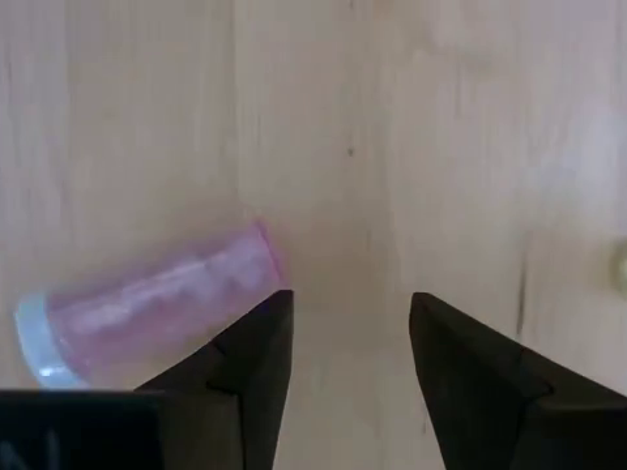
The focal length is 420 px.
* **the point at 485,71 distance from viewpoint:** 0.14 m
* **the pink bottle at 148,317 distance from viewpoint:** 0.12 m
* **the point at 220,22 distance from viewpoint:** 0.13 m
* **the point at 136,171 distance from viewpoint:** 0.12 m
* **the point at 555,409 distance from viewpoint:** 0.05 m
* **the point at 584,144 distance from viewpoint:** 0.15 m
